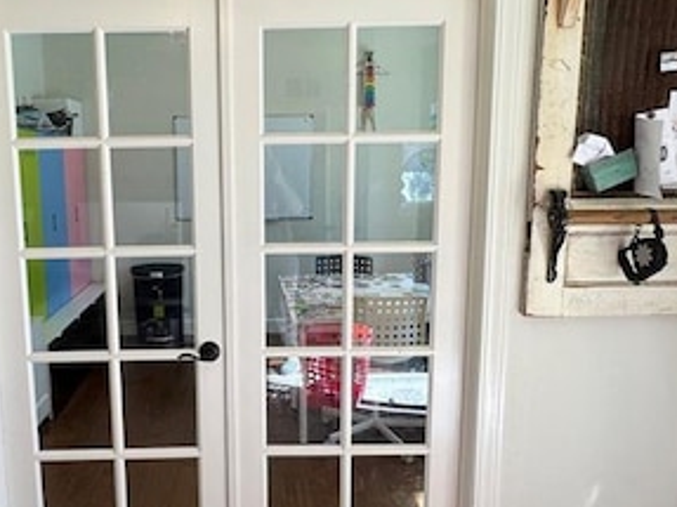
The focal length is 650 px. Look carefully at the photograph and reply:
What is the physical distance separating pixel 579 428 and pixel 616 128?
0.94m

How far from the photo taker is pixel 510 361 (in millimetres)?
2141

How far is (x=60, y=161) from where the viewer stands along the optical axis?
6.35 feet

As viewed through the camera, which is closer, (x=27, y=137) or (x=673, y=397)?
(x=27, y=137)

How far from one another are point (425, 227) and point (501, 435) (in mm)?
705

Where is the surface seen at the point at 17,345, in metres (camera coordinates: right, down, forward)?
(-1.04, 0.30, 1.97)

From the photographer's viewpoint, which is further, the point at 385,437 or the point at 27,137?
the point at 385,437

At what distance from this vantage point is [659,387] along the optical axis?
2.23 metres

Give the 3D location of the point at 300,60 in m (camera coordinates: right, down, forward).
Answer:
(-0.13, -0.59, 2.00)

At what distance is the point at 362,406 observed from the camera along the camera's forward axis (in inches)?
87.2

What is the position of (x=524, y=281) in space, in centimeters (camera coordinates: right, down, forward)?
(54, 9, 207)

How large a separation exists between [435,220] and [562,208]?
36 cm

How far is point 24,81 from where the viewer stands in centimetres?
189

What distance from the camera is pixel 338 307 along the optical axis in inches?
84.3

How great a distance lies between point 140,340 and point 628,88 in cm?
165

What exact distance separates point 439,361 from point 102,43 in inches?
57.3

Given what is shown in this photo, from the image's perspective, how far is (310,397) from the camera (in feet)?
7.20

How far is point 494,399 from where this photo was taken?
215cm

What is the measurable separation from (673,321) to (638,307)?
0.18 m

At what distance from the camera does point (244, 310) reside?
2.08 m
